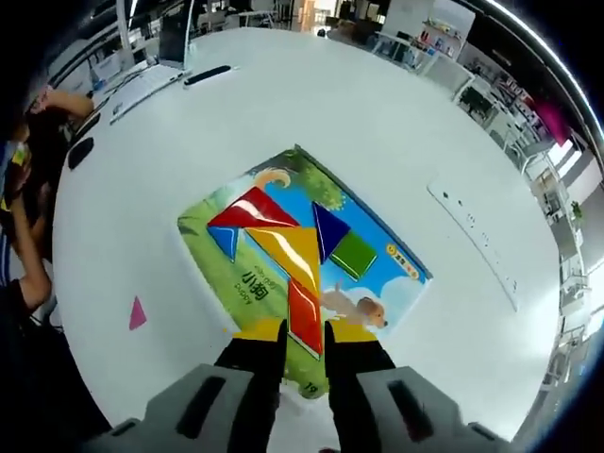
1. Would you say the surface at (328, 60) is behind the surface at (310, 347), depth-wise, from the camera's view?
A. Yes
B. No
A
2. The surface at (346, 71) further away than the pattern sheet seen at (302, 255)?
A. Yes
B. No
A
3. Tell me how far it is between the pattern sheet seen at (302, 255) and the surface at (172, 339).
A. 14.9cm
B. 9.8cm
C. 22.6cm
A
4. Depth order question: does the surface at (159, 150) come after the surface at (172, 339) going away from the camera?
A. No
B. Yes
B
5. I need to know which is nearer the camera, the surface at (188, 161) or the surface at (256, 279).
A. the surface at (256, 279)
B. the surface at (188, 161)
A
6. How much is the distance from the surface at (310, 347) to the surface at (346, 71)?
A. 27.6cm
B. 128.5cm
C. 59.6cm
C
